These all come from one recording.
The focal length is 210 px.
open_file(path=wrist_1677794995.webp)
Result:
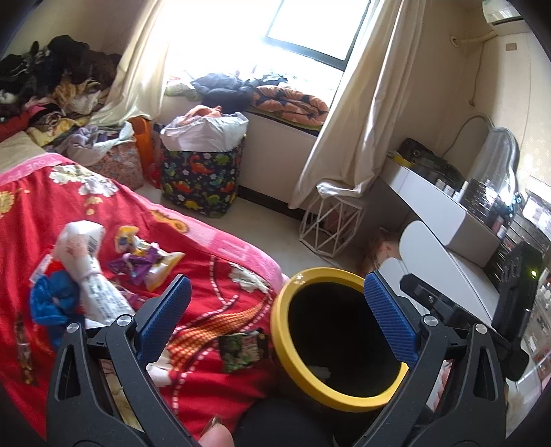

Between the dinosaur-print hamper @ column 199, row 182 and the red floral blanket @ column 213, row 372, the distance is 42.6 inches.
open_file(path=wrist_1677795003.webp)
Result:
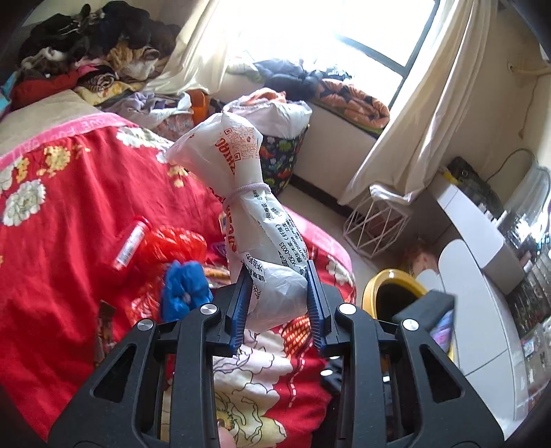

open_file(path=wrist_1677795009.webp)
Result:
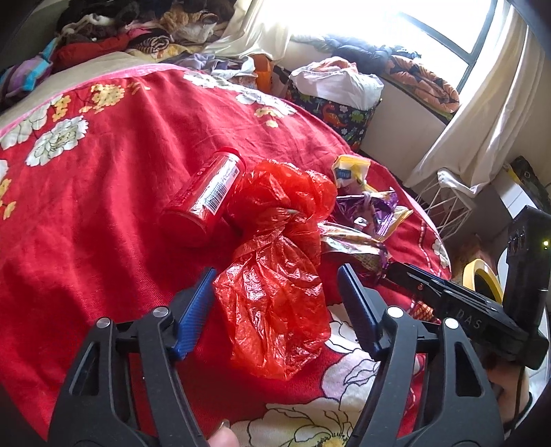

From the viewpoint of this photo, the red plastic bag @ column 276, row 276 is 4.1 inches away.
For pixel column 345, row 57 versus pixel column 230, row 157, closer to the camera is pixel column 230, row 157.
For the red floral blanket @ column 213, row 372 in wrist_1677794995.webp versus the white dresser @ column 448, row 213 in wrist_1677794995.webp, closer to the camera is the red floral blanket.
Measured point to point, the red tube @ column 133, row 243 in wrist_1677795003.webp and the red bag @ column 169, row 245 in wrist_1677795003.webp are 1.8 inches apart.
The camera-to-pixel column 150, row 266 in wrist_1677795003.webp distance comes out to 7.0 inches.
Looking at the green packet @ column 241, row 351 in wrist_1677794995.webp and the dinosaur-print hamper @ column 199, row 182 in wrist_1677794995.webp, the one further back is the dinosaur-print hamper.
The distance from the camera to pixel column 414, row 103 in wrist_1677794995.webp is 42.7 inches.
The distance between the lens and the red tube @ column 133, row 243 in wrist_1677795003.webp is 7.5 inches.
